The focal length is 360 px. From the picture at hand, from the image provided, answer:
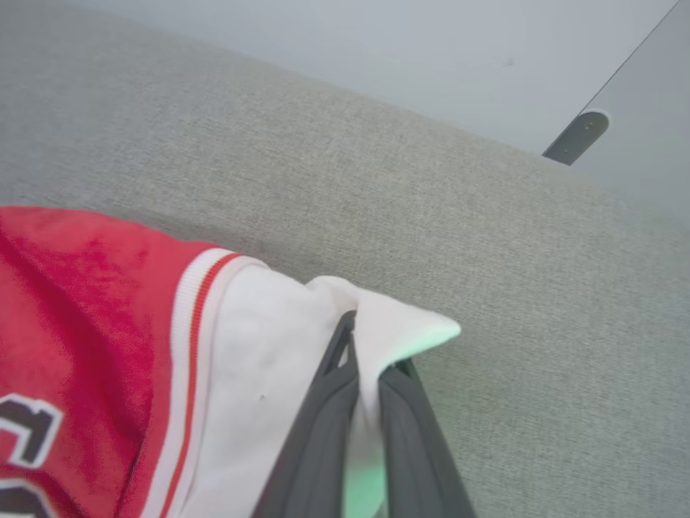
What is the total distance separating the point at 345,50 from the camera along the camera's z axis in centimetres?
40.9

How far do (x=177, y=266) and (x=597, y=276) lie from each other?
0.25m

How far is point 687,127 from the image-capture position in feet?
1.30

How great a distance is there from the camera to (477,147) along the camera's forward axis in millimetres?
265

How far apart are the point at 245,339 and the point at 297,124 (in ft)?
0.56

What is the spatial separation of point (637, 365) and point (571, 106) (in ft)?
1.01

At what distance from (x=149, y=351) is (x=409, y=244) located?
144mm

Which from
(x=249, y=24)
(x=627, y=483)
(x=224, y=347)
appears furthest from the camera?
(x=249, y=24)

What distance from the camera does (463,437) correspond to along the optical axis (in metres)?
0.18

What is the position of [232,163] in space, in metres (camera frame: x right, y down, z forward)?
(-0.068, -0.058, 0.220)

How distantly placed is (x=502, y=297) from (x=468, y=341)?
37mm

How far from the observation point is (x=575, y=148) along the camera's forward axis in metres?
0.47

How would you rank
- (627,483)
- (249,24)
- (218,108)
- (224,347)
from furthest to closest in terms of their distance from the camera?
(249,24) > (218,108) > (627,483) > (224,347)

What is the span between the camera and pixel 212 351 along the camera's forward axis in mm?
118

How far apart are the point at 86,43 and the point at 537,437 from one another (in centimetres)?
38.4

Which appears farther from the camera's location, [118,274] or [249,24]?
[249,24]

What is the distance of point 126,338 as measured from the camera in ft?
0.42

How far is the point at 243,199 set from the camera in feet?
0.69

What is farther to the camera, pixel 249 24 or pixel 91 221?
pixel 249 24

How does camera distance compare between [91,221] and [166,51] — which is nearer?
[91,221]

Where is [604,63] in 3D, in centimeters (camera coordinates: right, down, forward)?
(25.9, -19.5, 33.6)

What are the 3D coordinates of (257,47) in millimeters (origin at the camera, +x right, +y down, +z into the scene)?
(-107, -259, 440)

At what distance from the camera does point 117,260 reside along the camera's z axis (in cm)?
13.2
